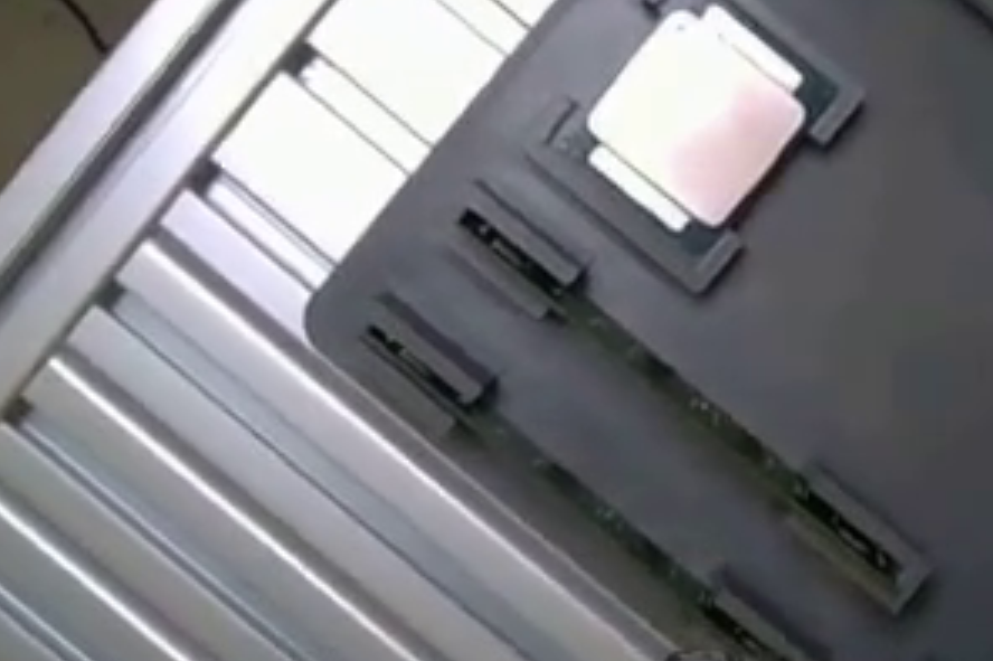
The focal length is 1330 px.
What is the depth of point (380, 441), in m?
0.35
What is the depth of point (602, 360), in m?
0.34
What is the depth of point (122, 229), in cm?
34.6
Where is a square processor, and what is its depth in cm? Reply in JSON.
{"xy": [702, 109], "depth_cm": 31.8}
